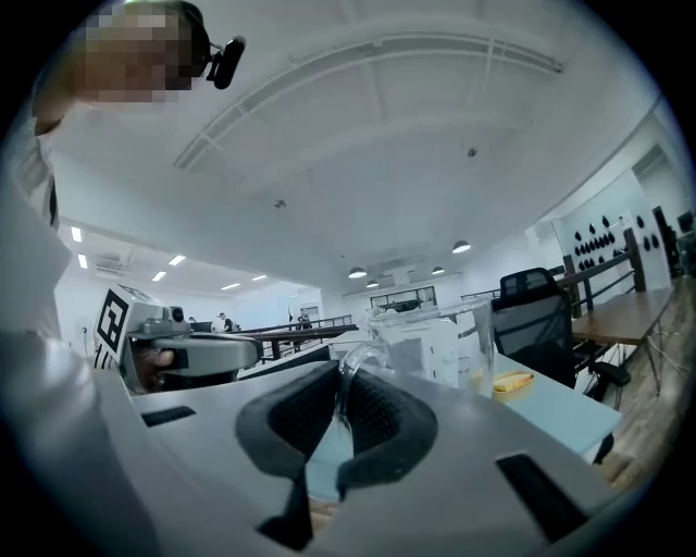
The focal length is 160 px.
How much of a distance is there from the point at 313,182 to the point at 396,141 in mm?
1589

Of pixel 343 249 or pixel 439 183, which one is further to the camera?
pixel 343 249

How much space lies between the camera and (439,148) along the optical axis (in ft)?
7.32

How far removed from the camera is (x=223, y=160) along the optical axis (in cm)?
175.9

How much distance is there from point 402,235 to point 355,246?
152.3cm

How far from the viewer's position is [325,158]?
2320 millimetres

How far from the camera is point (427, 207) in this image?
3.75 m

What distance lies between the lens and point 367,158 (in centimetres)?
242.4

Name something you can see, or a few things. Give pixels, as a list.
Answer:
- cup [458,337]

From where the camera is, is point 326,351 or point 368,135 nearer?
point 326,351

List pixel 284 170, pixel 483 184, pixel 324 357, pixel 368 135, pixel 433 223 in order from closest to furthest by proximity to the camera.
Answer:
1. pixel 324 357
2. pixel 368 135
3. pixel 284 170
4. pixel 483 184
5. pixel 433 223

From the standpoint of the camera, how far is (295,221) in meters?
3.56

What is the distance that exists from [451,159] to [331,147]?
2.28 m

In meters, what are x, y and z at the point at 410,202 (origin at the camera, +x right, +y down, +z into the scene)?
(1.507, -1.798, 3.600)

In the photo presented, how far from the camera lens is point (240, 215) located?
2532 millimetres

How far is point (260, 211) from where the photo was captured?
2864 mm

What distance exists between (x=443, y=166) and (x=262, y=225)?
3.79 meters

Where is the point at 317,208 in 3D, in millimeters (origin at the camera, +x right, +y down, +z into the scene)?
(-665, -1504, 3363)
